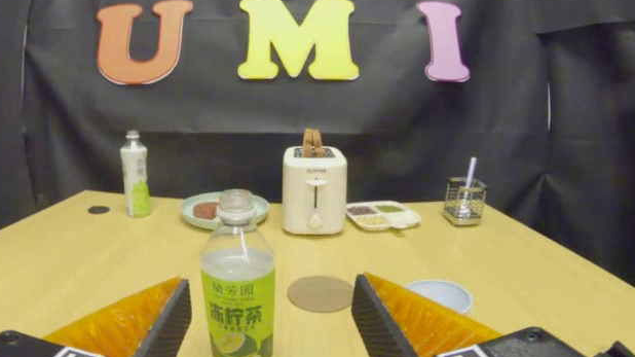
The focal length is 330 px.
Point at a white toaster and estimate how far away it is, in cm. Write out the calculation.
Position in the image: (312, 173)
Edges: (283, 190), (346, 190)
Span in the image = 346 − 283 = 63 px
Real span ≈ 11.8 cm
Depth = focal length × real span / span in the image = 330 × 11.8 / 63 = 61.8 cm
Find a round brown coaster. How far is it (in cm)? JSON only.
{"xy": [318, 293], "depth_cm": 39.9}
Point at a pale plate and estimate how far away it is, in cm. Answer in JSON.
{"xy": [208, 195], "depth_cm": 77.2}
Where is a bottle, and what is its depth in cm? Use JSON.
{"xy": [235, 255], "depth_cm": 22.0}
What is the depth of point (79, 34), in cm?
82.6
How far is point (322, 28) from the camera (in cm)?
90.0
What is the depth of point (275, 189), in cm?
90.0
